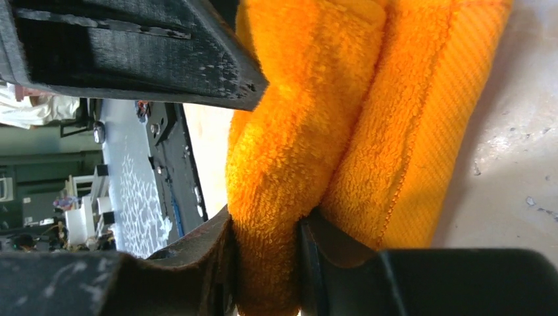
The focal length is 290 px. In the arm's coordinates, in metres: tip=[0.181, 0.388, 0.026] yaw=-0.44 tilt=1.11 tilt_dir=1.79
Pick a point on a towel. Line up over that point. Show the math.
Towel: pixel (343, 145)
Spot straight below the gripper: (291, 195)
Offset right in the picture ≈ 0.054 m
Offset up in the picture ≈ 0.030 m
Picture right, in the arm's axes = (cos(yaw), sin(yaw)) = (cos(-0.44), sin(-0.44)) = (0.905, -0.426)
Picture up, in the arm's axes = (-sin(yaw), cos(yaw)) = (0.426, 0.905)
Move = offset right × picture right + offset up × picture up = 0.054 × (0.905, -0.426) + 0.030 × (0.426, 0.905) = (0.062, 0.004) m
Target = tip + move = (0.181, 0.388) + (0.062, 0.004) = (0.243, 0.392) m
Length of the move = √(0.062² + 0.004²) = 0.062 m
Lined up already (within 0.02 m)? 0.062 ≥ 0.02, so no
